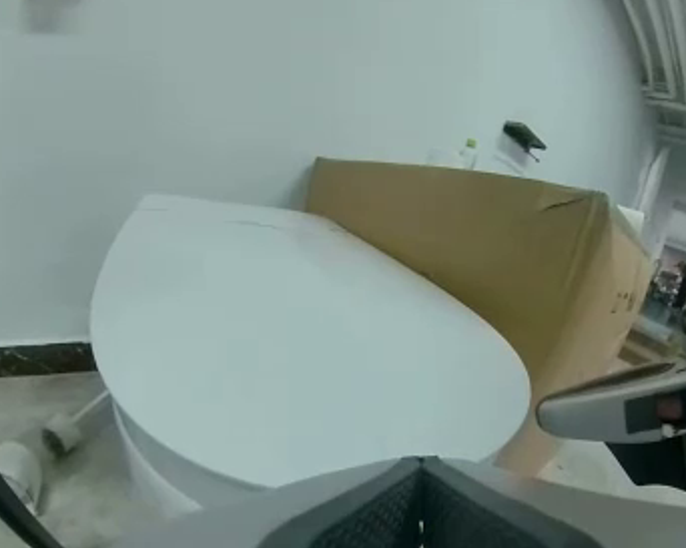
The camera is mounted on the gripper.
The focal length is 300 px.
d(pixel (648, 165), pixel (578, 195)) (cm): 420.1
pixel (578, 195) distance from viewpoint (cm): 27.2
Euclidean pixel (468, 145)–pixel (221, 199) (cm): 71.2
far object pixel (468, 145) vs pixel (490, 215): pixel (468, 145)
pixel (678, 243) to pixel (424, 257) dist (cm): 437.0
